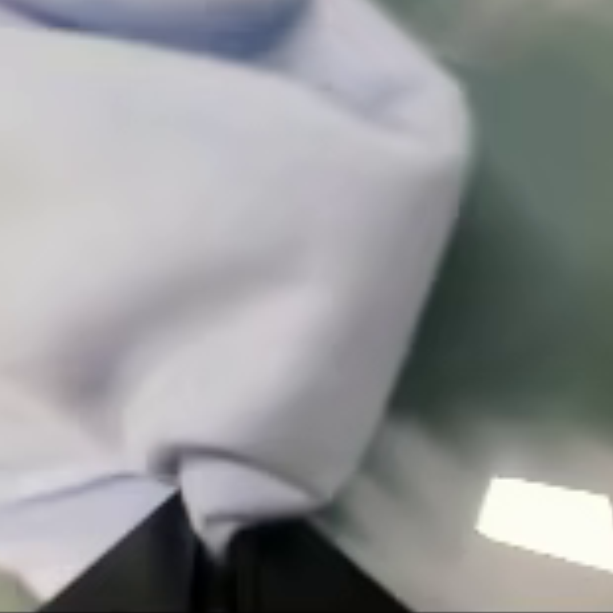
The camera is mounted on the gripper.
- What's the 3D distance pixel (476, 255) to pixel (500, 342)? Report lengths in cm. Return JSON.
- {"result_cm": 1.5}
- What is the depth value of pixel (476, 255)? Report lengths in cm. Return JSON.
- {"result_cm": 14.4}
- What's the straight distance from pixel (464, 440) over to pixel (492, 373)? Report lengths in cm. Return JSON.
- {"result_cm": 1.6}
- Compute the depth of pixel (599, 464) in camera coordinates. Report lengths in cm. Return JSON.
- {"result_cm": 14.4}
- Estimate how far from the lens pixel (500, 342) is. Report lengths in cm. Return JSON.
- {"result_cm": 14.8}
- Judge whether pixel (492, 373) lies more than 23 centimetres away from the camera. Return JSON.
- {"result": false}
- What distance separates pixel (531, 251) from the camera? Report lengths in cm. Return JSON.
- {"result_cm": 13.8}
